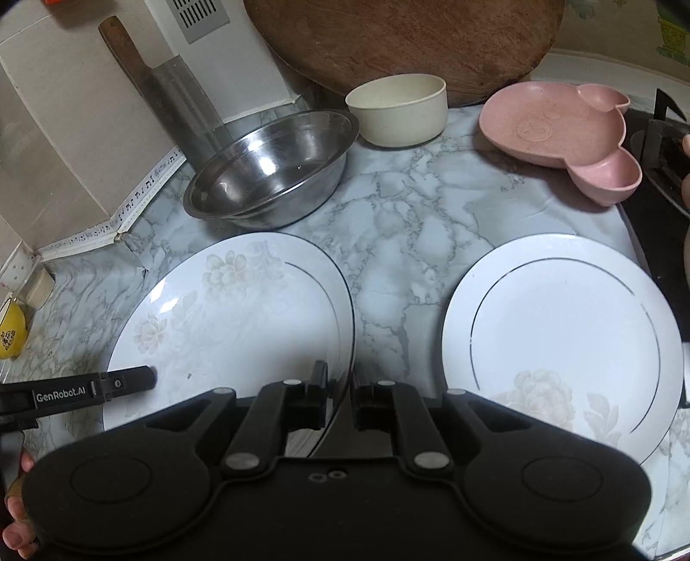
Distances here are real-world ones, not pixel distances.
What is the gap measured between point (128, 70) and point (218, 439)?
1.457ft

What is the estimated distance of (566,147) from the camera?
242 mm

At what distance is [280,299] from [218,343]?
6.0 cm

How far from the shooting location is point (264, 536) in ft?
0.12

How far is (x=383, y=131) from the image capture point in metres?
0.30

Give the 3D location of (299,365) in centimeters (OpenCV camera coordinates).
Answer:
(-2.3, 4.2, 18.4)

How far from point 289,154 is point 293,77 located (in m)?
0.14

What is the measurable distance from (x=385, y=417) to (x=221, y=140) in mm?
476

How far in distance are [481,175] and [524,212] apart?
6.1 cm

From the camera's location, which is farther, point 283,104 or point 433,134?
point 283,104

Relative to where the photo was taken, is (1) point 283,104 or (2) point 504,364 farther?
(1) point 283,104

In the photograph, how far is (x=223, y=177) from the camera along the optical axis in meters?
0.34

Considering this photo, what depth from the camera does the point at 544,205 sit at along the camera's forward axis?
21.9cm

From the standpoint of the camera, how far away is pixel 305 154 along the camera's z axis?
354mm

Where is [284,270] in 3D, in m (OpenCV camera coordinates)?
(-0.040, -0.017, 0.231)

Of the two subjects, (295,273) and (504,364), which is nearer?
(504,364)

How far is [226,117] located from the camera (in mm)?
432

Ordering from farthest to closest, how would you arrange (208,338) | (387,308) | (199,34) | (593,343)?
1. (199,34)
2. (208,338)
3. (387,308)
4. (593,343)

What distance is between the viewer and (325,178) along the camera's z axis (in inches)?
10.11

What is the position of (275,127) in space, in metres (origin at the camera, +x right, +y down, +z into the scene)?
(-0.078, -0.202, 0.349)

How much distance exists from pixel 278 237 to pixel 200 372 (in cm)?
11.7

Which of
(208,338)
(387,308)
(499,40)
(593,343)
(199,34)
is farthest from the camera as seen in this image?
(199,34)

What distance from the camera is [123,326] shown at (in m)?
0.30
